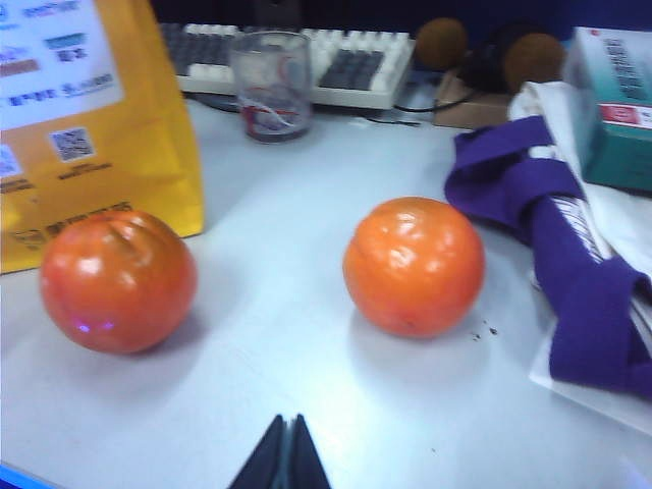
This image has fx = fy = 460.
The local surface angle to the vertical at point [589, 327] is 37°.
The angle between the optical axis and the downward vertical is 52°.
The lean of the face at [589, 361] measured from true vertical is 11°.
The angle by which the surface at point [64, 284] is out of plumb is 36°.
